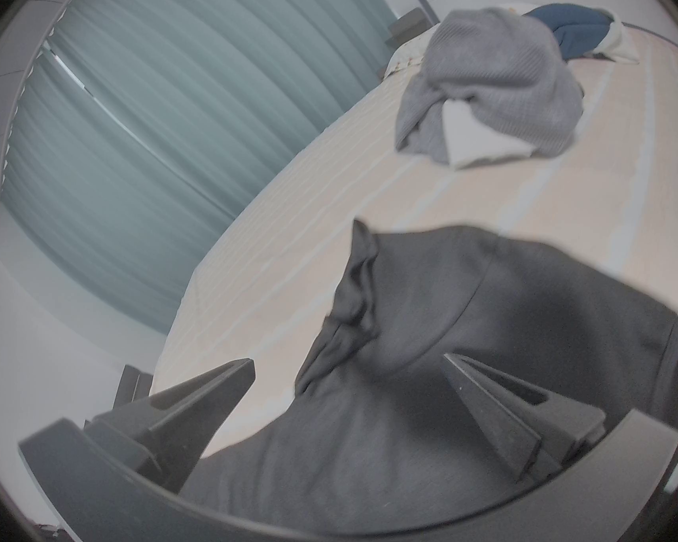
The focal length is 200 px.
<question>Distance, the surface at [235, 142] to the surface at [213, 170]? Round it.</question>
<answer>9 inches</answer>
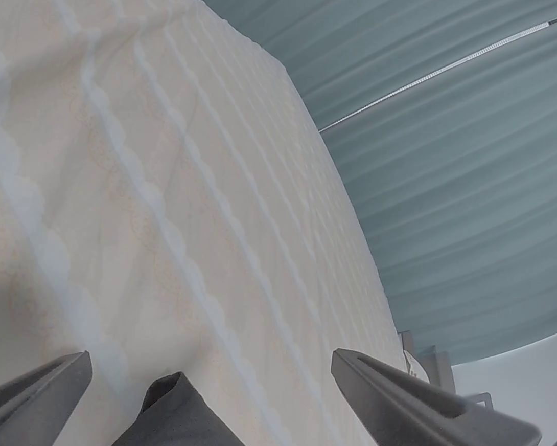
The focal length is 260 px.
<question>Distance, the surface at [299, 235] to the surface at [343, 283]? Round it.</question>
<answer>8 inches</answer>
